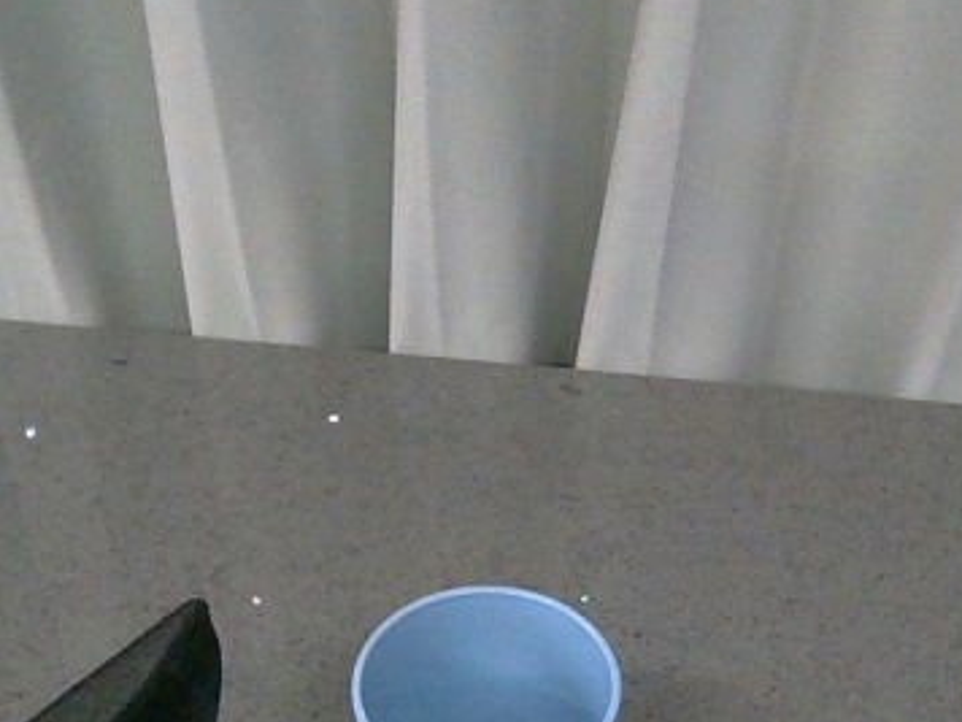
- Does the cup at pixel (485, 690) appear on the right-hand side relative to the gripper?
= no
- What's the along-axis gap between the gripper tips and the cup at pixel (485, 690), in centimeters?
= 19
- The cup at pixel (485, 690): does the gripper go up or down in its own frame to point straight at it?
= down
